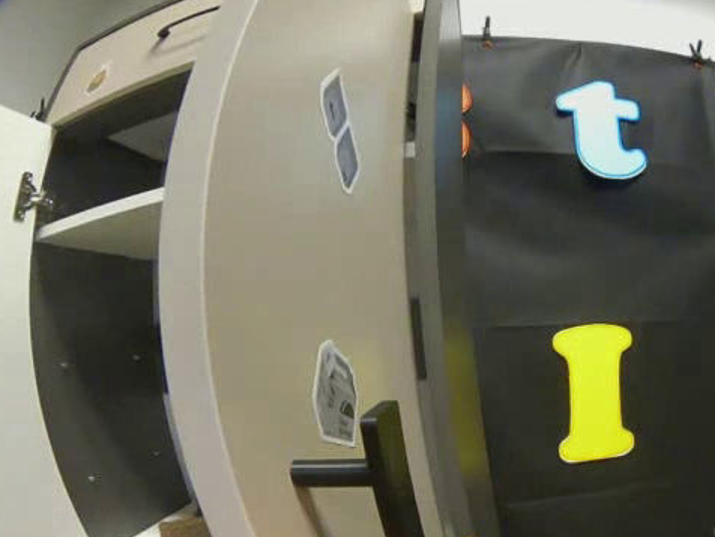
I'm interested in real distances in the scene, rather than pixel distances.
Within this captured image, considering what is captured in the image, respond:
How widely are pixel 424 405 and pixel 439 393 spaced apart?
1.6cm

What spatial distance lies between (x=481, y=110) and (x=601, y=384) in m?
0.72

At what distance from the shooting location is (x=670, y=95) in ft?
3.08

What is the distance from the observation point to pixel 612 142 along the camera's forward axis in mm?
929

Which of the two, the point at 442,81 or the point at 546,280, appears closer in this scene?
the point at 442,81

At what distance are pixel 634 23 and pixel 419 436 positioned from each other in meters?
1.32

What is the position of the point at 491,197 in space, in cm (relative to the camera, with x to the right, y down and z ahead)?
(26.9, -16.7, 95.9)

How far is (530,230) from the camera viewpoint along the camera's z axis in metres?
0.93

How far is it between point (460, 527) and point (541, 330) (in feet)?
2.15

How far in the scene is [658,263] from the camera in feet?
2.83

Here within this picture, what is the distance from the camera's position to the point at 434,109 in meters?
0.37

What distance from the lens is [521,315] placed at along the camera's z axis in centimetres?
90.1

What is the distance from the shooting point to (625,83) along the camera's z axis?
0.97m

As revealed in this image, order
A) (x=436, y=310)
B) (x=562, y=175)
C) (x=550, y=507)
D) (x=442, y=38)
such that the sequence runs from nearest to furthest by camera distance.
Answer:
(x=436, y=310) → (x=442, y=38) → (x=550, y=507) → (x=562, y=175)

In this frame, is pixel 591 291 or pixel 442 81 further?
pixel 591 291

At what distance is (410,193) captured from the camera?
1.201ft

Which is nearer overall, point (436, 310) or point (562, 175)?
point (436, 310)

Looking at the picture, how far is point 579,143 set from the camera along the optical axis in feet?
3.09

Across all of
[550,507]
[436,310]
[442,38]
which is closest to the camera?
[436,310]

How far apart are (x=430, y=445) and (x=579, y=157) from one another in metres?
0.86

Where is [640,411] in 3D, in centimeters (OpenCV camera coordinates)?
(56.1, 33.4, 81.1)

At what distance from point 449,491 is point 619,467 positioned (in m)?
0.72

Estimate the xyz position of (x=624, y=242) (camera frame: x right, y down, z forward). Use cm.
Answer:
(54.5, -7.1, 88.7)
